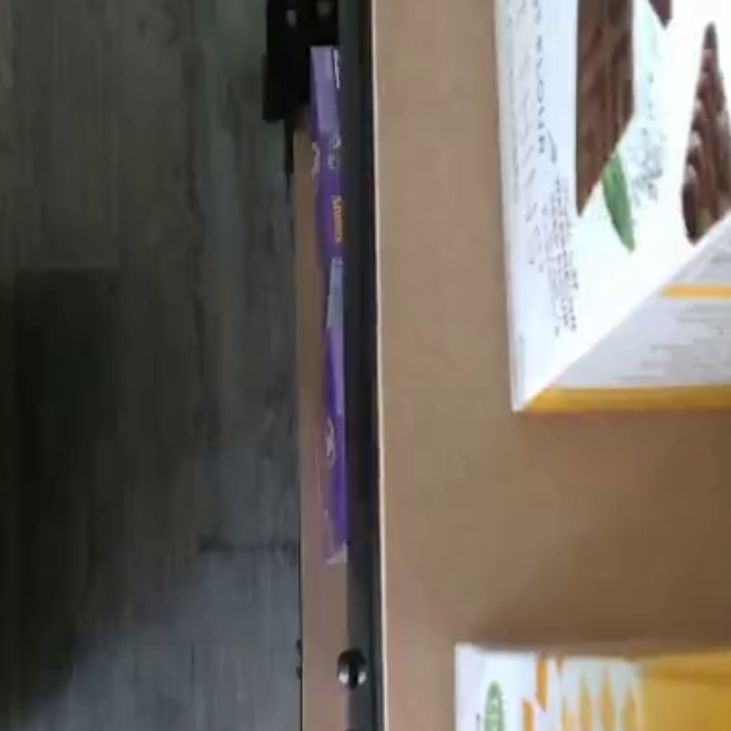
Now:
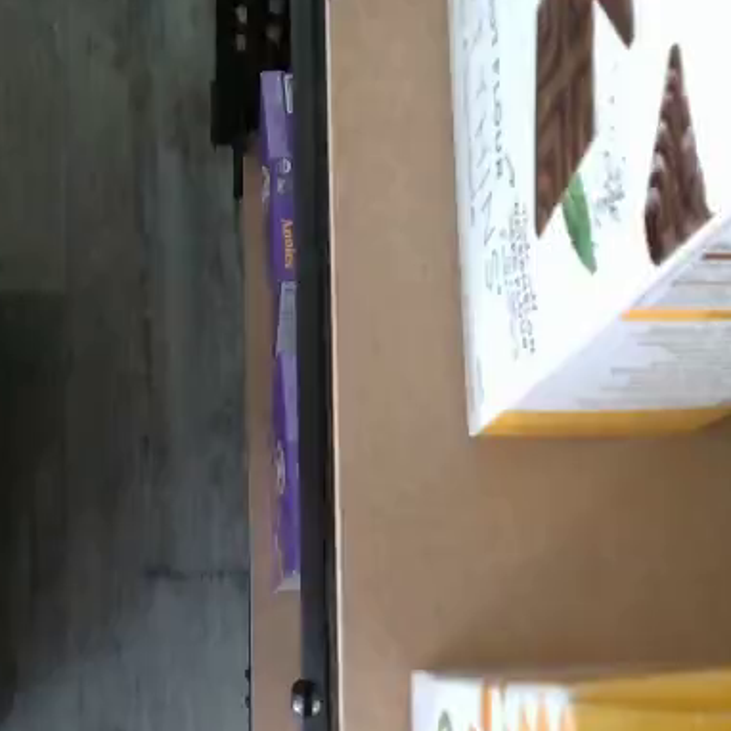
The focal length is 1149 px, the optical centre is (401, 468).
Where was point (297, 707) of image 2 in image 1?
[343, 677]
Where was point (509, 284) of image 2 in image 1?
[551, 261]
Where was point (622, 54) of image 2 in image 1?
[660, 33]
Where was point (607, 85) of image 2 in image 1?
[646, 63]
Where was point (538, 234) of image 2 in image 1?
[579, 212]
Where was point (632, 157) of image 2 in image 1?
[669, 135]
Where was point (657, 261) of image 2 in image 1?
[693, 239]
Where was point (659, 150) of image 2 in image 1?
[695, 128]
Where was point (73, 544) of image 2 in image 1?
[128, 516]
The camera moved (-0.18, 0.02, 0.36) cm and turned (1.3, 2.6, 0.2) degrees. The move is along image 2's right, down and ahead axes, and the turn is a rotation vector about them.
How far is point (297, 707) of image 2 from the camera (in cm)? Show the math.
Same point in image 1: (343, 677)
Lens distortion: small
Corrected for the turn = (343, 677) rotated by (-1.3, -2.6, -0.2) degrees = (291, 705)
Parallax in x = 291 - 297 = -6 px, too small to triangulate
Depth ≈ 29.1 cm
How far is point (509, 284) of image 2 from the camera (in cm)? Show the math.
Same point in image 1: (551, 261)
Lens distortion: small
Corrected for the turn = (551, 261) rotated by (-1.3, -2.6, -0.2) degrees = (497, 288)
Parallax in x = 497 - 509 = -12 px
Pixels from centre = 497 - 401 = 96 px
Depth = (focal length × move right - pixels from centre × move ahead) / parallax = (1149 × (-0.18) - 96 × 0.36) / (-12) = (-206.82 - 34.56) / (-12) = -241.38 / (-12) = 20.1 cm
